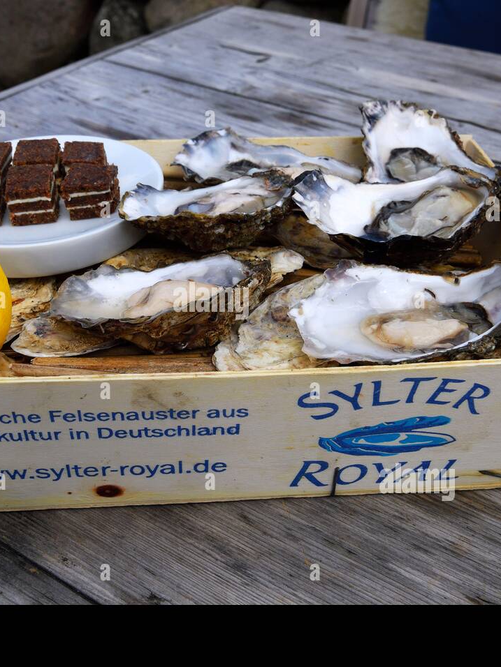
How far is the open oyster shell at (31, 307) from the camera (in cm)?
33.2
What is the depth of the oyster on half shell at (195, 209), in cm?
33.8
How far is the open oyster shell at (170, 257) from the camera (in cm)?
34.5
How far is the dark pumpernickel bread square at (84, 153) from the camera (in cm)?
37.0
